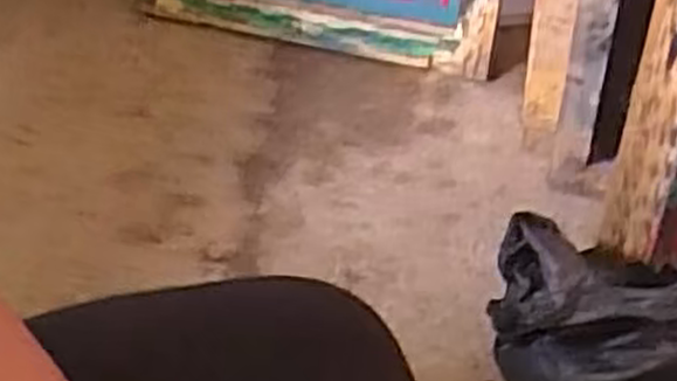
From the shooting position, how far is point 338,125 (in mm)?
797

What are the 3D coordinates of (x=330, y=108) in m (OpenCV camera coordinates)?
(-0.008, -0.072, 0.810)

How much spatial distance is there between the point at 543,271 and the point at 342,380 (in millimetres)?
144

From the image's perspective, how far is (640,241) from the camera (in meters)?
0.619

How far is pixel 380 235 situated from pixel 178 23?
0.316m

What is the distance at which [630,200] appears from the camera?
601mm

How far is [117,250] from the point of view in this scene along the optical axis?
0.721 m

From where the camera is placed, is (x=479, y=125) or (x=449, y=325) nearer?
(x=449, y=325)

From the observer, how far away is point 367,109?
80.7 cm

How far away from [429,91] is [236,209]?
205 mm

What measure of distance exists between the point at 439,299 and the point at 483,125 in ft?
0.579

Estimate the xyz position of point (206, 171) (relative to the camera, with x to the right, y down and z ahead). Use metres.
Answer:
(-0.111, -0.016, 0.774)

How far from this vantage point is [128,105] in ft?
2.710

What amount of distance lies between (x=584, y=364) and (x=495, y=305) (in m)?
0.061

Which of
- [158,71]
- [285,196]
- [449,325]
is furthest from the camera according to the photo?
[158,71]

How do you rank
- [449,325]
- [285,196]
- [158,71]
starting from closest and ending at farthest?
[449,325] → [285,196] → [158,71]

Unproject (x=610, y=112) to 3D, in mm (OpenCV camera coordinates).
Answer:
(195, -56, 674)

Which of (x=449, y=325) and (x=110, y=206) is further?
(x=110, y=206)

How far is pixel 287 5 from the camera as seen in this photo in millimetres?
858

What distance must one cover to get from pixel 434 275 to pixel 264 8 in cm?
31.6

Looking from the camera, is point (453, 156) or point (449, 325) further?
point (453, 156)

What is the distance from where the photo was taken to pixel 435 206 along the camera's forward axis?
74.2 centimetres

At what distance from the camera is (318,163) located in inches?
30.41
